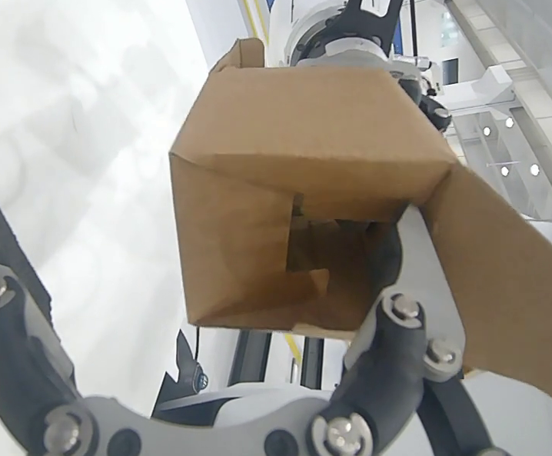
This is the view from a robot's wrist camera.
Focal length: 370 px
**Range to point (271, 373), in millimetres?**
Point (271, 373) sits about 2558 mm away.

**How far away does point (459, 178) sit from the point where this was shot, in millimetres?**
It's about 113 mm away.

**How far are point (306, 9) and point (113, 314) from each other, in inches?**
Estimated: 13 in.

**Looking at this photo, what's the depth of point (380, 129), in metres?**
Somewhere near 0.12 m.

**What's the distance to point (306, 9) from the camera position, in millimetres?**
Depth: 286 mm.

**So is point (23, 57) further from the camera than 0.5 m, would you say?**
no

